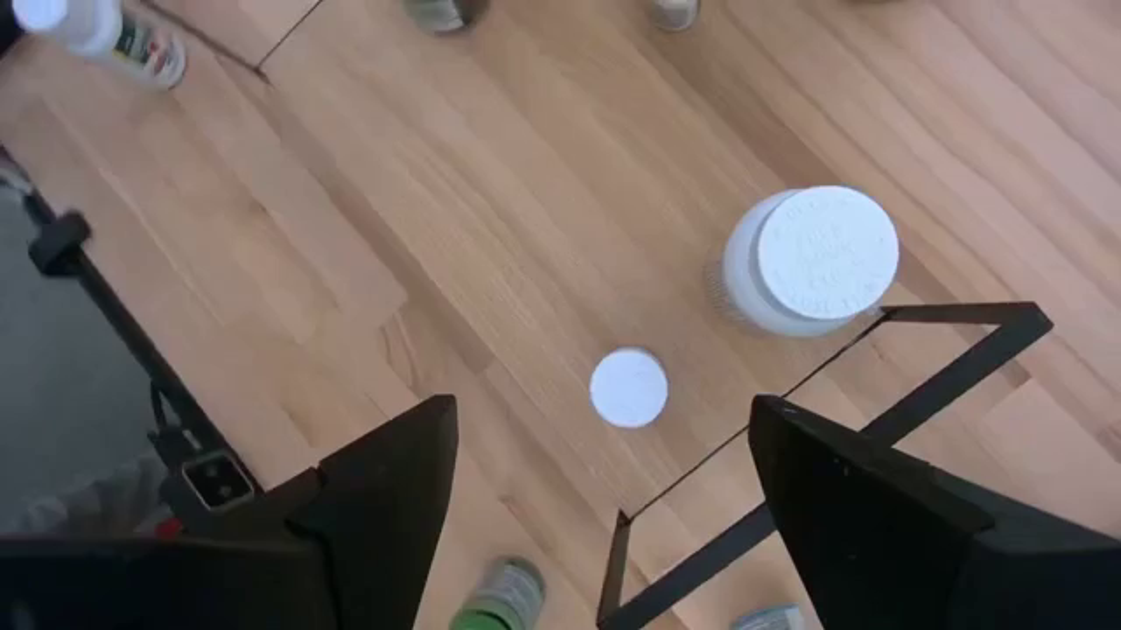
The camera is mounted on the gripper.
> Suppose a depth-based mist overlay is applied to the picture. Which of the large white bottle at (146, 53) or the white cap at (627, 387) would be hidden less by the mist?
The white cap
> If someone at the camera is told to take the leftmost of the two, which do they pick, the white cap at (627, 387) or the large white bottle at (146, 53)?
The large white bottle
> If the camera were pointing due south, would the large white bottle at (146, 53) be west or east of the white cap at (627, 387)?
East
